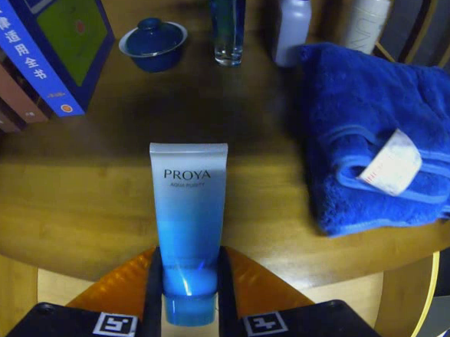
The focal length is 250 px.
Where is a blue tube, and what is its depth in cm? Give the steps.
Pixel: (188, 226)
Edge pixels: (158, 235), (221, 235)
Apparent size = 221 - 158 = 63 px
Real size: about 3.2 cm
Distance from the camera = focal length * real size / apparent size = 250 * 3.2 / 63 = 12.7 cm
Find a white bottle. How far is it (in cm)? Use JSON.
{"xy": [292, 20], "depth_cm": 19.9}
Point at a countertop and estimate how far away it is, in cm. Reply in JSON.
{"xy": [64, 195], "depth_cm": 21.2}
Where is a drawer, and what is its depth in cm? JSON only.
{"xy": [14, 291], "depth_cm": 21.6}
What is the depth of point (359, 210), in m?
0.13
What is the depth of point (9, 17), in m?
0.13
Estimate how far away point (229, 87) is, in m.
0.26
